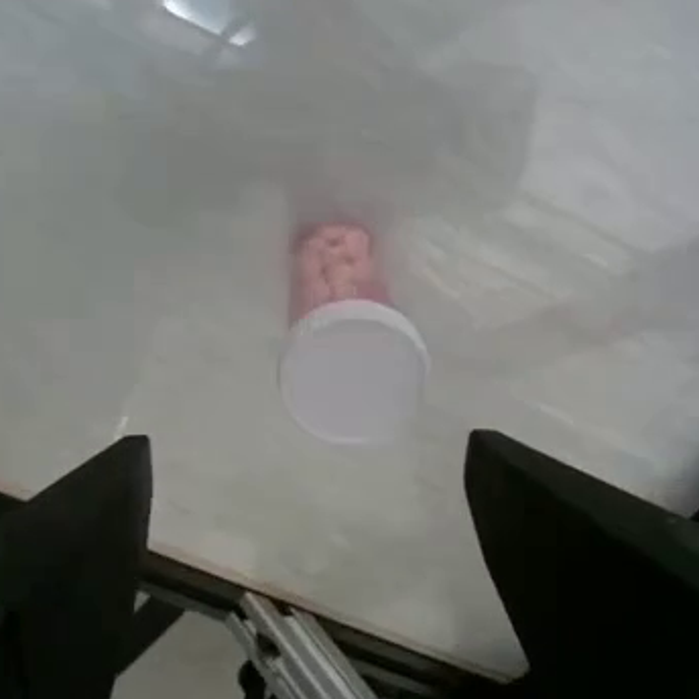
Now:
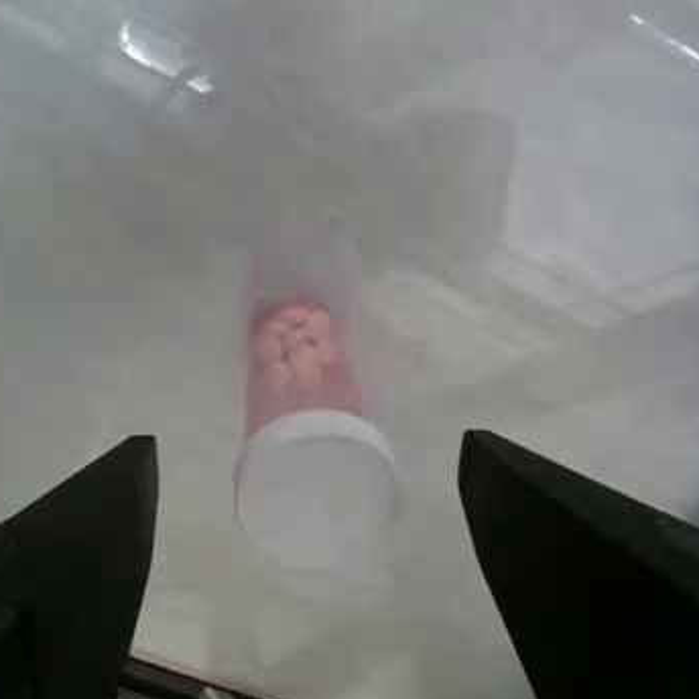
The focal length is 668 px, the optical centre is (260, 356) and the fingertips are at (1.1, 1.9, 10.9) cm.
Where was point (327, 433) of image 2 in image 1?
[362, 318]
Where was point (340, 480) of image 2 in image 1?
[373, 364]
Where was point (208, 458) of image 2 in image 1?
[250, 369]
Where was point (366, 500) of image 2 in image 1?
[398, 381]
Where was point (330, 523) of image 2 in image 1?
[366, 399]
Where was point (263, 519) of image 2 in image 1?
[303, 395]
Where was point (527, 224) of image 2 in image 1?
[553, 171]
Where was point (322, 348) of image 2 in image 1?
[358, 266]
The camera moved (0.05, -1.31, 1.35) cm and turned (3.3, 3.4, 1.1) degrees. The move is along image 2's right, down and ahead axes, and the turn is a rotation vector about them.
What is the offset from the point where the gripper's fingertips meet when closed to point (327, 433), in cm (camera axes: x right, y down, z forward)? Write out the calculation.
Same point in image 1: (362, 318)
Lens distortion: small
Corrected for the turn = (362, 318) rotated by (-3.3, -3.4, -1.1) degrees = (321, 355)
Parallax in y = 355 - 433 = -78 px
Pixels from centre = 355 - 356 = -1 px
Depth = (focal length * move down - pixels from centre * move ahead) / parallax = (668 * (-1.31) - (-1) * 1.35) / (-78) = (-875.08 - (-1.35)) / (-78) = -873.73 / (-78) = 11.2 cm
Right of the camera = (x - centre x) * depth / focal length = (327 - 260) * 11.2 / 668 = 1.1 cm
Down from the camera = (y - centre y) * depth / focal length = (433 - 356) * 11.2 / 668 = 1.3 cm
From the fingertips = (right, down, depth) - fingertips = (1.1, 1.3, 11.2) - (1.1, 1.9, 10.9) = (0.0, -0.6, 0.3) cm
Between the fingers? yes
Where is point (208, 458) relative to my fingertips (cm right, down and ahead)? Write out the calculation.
Same point in image 1: (250, 369)
Lens distortion: small
Corrected for the turn = (250, 369) rotated by (-3.3, -3.4, -1.1) degrees = (211, 408)
Parallax in y = 408 - 458 = -50 px
Pixels from centre = 408 - 356 = 52 px
Depth = (focal length * move down - pixels from centre * move ahead) / parallax = (668 * (-1.31) - 52 * 1.35) / (-50) = (-875.08 - 70.2) / (-50) = -945.28 / (-50) = 18.9 cm
Right of the camera = (x - centre x) * depth / focal length = (208 - 260) * 18.9 / 668 = -1.5 cm
Down from the camera = (y - centre y) * depth / focal length = (458 - 356) * 18.9 / 668 = 2.9 cm
From the fingertips = (right, down, depth) - fingertips = (-1.5, 2.9, 18.9) - (1.1, 1.9, 10.9) = (-2.6, 1.0, 8.0) cm
Between the fingers? no
